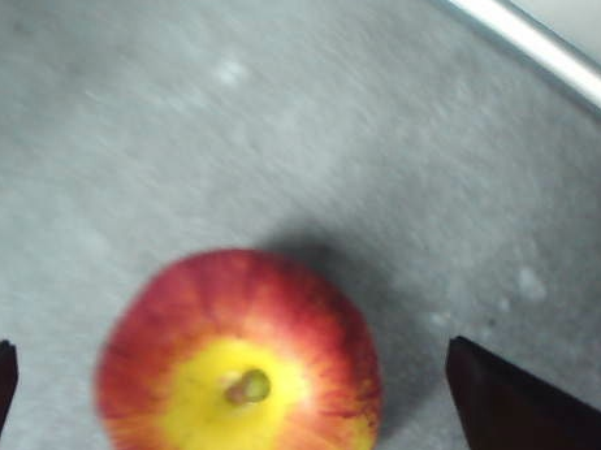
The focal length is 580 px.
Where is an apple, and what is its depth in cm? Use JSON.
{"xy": [240, 377], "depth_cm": 12.8}
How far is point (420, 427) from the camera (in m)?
0.176
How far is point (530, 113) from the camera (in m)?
0.190
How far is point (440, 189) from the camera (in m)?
0.189
